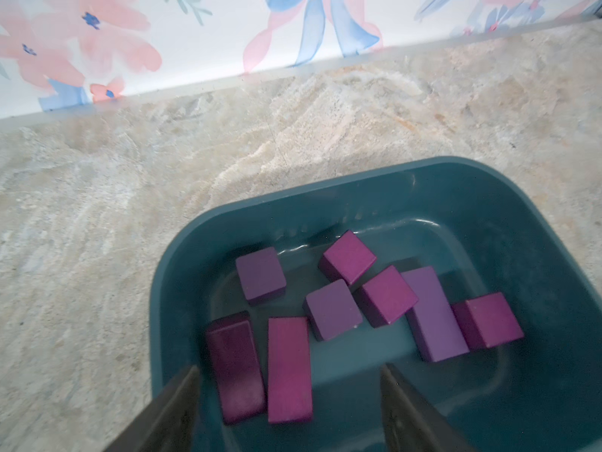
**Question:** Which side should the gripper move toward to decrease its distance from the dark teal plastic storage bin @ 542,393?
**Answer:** right

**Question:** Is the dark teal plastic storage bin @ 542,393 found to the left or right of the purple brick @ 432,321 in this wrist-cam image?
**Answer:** right

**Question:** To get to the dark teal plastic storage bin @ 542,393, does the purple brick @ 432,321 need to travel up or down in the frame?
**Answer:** down

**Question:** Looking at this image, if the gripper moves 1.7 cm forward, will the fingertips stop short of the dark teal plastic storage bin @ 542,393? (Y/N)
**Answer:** Y

